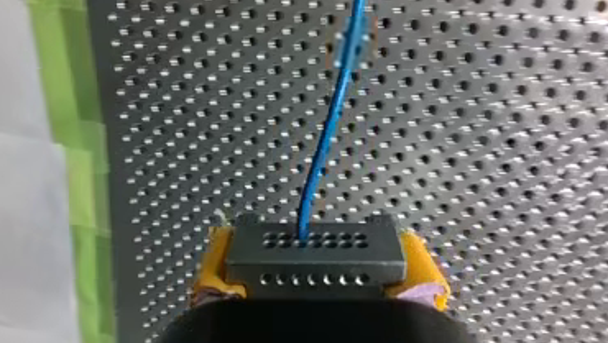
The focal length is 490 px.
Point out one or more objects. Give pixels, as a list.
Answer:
- blue cable (334,118)
- dark grey connector (314,253)

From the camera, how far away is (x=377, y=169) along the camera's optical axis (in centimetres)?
39.8

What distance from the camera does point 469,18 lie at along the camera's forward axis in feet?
1.128

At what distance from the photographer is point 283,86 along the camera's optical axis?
38.7 cm

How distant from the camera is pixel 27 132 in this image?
1.465 feet

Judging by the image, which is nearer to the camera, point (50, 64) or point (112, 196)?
point (50, 64)

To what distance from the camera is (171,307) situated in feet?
1.613

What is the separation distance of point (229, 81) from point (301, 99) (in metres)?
0.059

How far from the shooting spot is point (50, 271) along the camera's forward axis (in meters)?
0.508

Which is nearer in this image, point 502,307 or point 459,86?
point 459,86

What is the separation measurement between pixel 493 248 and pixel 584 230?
0.068 metres

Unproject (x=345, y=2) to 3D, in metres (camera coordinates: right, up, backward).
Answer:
(0.030, 0.121, -0.355)

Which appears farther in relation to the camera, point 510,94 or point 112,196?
point 112,196

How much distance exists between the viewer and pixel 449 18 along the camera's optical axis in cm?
34.6

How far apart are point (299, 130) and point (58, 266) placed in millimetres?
296

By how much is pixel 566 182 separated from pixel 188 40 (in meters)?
0.308

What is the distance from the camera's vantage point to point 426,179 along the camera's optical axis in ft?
1.289

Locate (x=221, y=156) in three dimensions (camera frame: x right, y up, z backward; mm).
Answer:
(-70, 13, -419)
